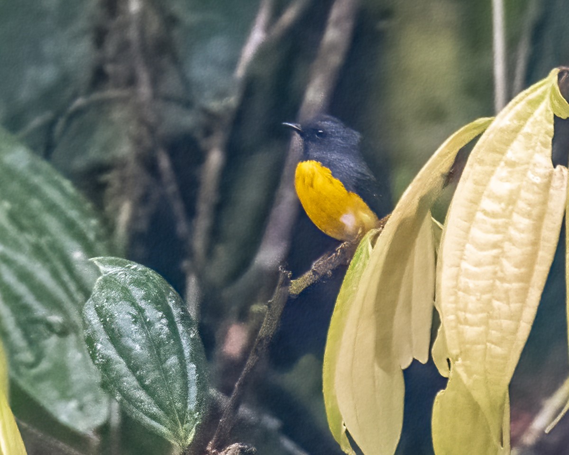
width (the green leaf at x=146, y=348) - 5 cm
width of the bird in scene - 4 cm
the green leaf at x=146, y=348 distance from viewpoint - 39 cm
distance from camera to the branch at x=251, y=360 - 40 cm
the green leaf at x=146, y=348 span - 10 cm
